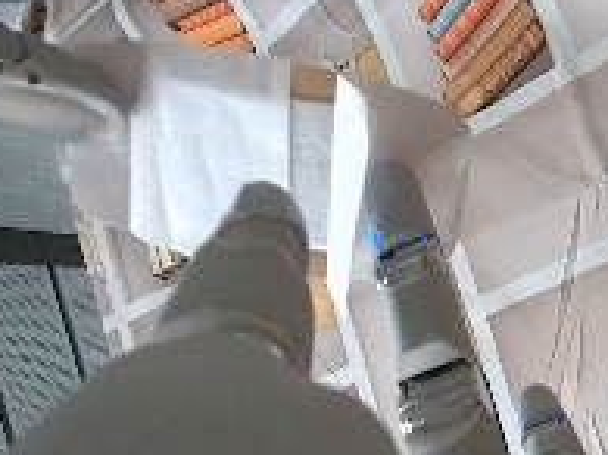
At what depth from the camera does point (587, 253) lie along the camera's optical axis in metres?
0.566

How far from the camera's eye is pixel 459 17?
678 millimetres

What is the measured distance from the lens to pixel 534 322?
1.927 ft

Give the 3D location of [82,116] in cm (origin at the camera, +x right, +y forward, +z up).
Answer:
(-4.7, 17.8, 2.1)

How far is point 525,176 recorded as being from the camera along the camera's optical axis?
61.4 centimetres

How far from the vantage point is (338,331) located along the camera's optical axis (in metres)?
0.717

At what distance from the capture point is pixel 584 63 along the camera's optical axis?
59.5cm

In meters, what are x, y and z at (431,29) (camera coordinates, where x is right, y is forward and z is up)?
(0.128, 0.696, 0.171)

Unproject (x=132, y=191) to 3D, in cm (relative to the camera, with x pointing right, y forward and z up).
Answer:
(-4.0, 18.9, 0.6)

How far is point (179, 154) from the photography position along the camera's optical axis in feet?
0.600

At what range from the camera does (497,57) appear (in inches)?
25.55

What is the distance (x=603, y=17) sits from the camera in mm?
589
